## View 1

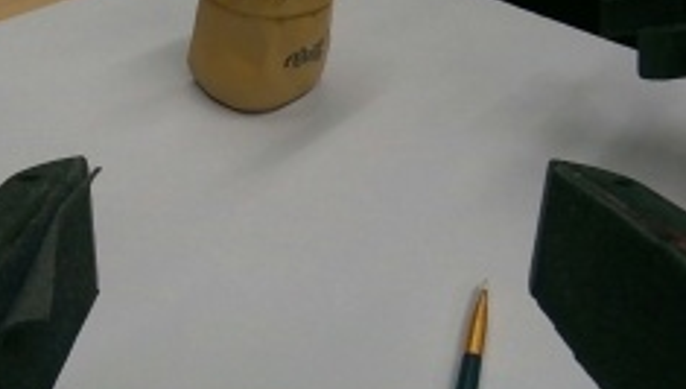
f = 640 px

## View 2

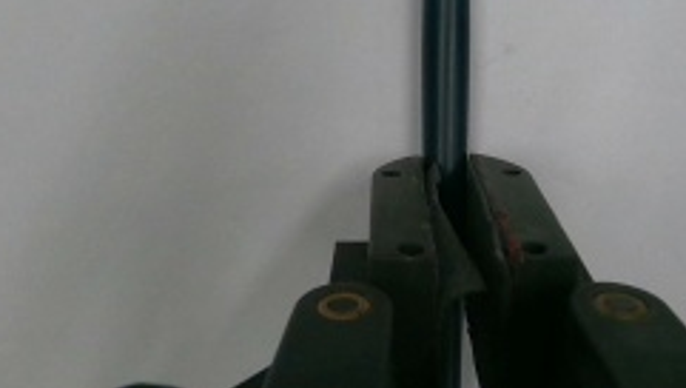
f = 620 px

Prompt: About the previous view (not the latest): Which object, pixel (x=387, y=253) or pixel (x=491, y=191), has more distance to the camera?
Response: Pixel (x=491, y=191)

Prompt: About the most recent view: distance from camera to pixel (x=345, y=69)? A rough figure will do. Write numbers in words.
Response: Four inches

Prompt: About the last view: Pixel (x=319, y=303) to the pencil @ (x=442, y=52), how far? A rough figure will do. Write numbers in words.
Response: Two inches

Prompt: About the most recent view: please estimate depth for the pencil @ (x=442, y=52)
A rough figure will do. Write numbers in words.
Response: Four inches

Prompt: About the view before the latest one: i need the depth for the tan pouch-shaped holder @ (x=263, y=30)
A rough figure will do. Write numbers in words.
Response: Thirteen inches

